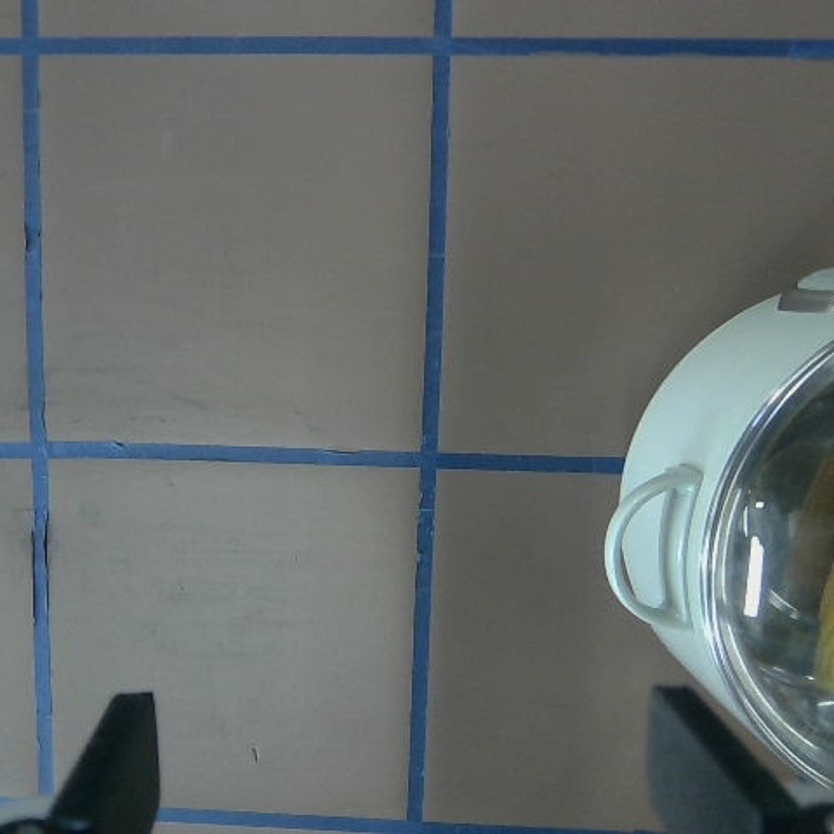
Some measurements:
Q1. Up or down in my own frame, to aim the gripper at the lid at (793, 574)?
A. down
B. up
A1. A. down

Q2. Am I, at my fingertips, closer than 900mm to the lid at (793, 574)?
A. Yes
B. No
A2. A. Yes

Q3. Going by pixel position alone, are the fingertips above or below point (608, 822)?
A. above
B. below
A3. A. above

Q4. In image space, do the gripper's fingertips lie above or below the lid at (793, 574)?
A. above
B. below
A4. B. below

